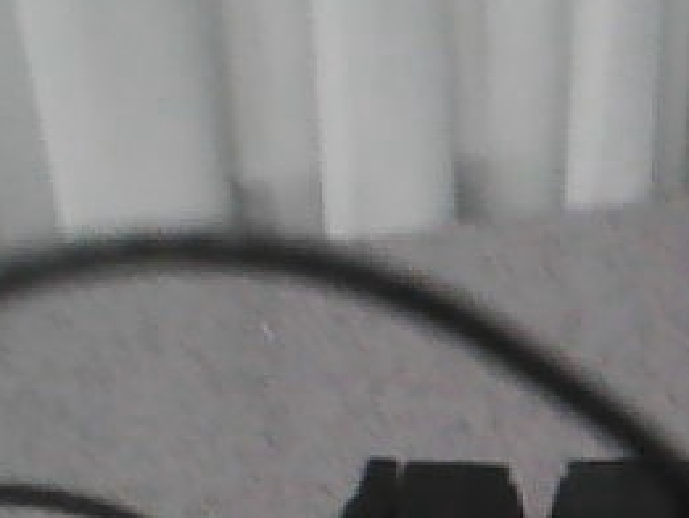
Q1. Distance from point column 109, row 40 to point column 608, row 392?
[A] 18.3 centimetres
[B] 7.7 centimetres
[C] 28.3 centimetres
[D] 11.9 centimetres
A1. [C]

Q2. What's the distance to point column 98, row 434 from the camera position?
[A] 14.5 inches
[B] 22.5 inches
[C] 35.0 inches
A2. [B]

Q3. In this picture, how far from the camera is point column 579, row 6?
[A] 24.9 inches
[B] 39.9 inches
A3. [A]

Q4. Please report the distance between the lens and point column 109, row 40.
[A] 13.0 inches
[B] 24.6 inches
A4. [B]

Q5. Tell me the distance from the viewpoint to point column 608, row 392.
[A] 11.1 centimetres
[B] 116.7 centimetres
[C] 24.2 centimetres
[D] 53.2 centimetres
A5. [D]

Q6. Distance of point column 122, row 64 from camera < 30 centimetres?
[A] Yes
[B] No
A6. [B]

